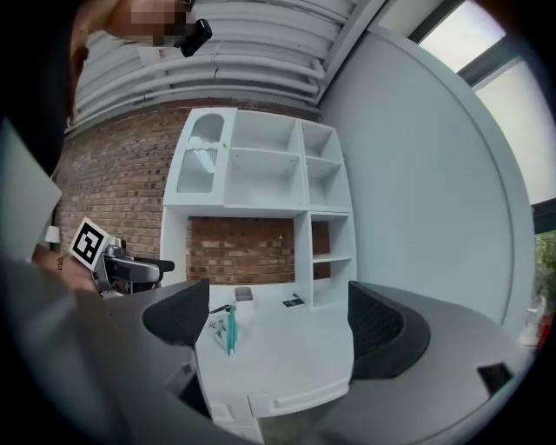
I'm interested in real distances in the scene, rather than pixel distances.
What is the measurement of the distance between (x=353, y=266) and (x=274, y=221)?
0.59m

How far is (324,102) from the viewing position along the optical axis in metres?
1.14

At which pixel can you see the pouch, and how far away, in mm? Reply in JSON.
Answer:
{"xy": [224, 329], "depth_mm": 337}

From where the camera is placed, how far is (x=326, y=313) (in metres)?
0.52

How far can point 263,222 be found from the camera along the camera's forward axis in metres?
0.91

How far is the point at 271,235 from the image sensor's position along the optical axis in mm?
911

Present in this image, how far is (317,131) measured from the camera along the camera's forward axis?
843mm

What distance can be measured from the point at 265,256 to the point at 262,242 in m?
0.10

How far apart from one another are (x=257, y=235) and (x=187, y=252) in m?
0.49

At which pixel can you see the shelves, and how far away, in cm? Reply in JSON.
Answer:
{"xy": [260, 175], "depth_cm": 88.7}

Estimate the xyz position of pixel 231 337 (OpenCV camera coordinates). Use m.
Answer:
(-0.142, 0.357, 0.300)

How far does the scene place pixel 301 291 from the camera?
69.5 centimetres

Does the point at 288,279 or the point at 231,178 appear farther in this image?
the point at 288,279

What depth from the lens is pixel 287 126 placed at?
0.81 meters

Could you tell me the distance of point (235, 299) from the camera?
1.868 ft

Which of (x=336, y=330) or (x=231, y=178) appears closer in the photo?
(x=336, y=330)

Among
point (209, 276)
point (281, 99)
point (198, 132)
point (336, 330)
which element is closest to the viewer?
point (336, 330)

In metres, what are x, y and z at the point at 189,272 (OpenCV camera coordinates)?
(-0.591, 0.356, 0.736)

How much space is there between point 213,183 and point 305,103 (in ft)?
5.04
